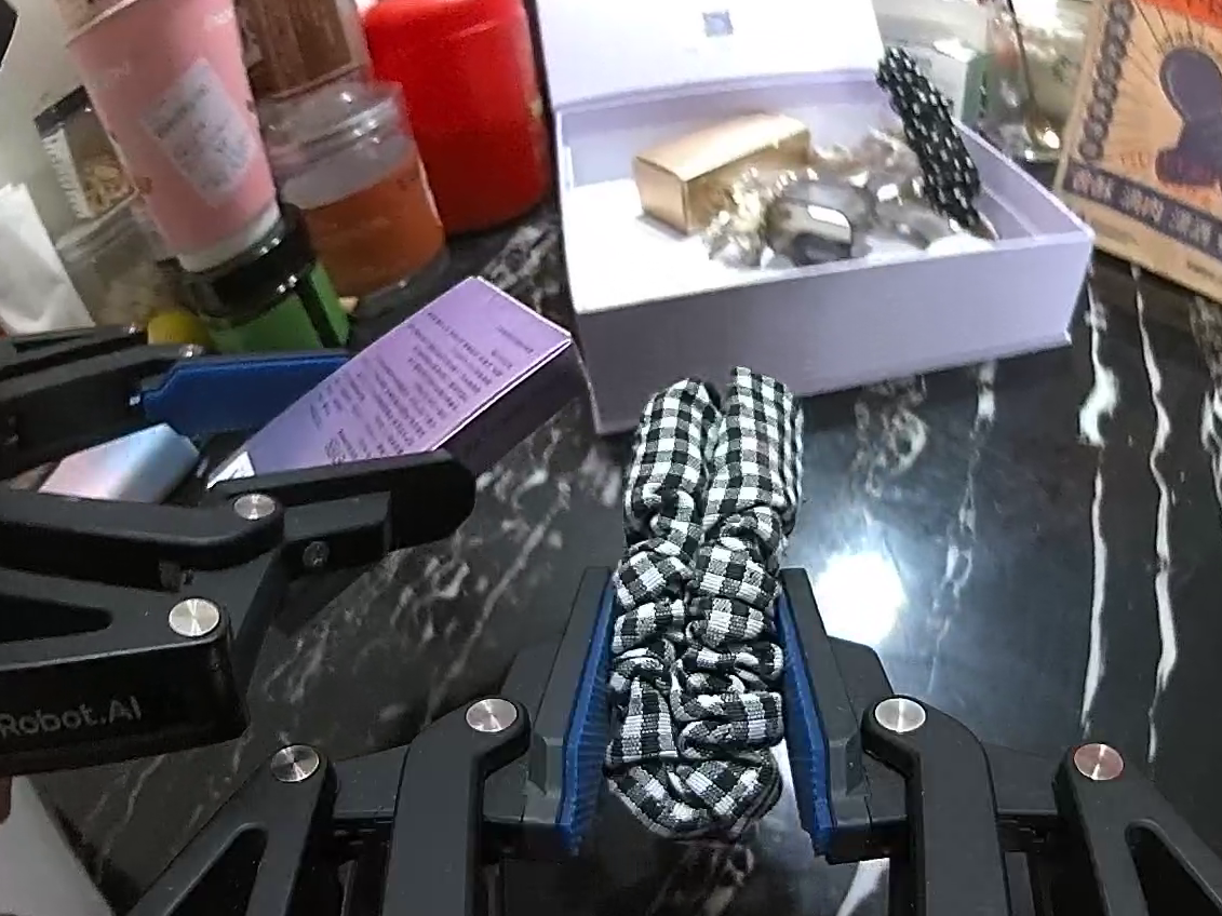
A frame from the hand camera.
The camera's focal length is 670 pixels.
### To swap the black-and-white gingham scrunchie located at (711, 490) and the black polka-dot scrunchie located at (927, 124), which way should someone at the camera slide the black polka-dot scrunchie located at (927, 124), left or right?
Left.

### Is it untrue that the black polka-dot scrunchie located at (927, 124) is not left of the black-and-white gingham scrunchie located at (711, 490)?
No.

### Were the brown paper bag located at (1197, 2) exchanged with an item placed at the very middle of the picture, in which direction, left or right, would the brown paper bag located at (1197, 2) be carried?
Left.

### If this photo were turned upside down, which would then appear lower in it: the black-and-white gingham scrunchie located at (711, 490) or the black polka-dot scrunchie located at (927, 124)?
The black polka-dot scrunchie.

